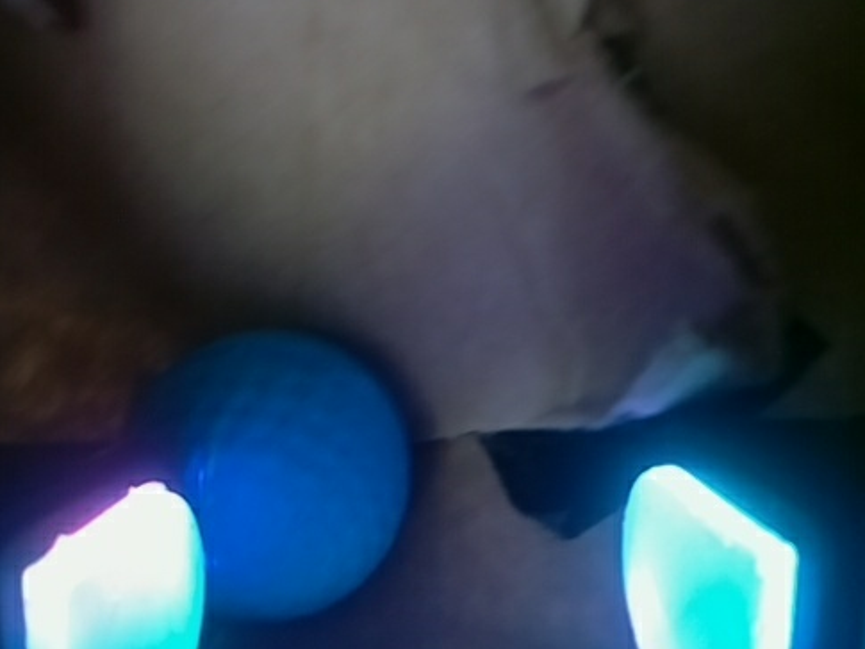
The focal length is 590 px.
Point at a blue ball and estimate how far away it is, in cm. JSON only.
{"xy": [296, 475], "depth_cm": 7.6}
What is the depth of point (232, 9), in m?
0.073
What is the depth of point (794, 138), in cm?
6.5
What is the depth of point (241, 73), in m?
0.077
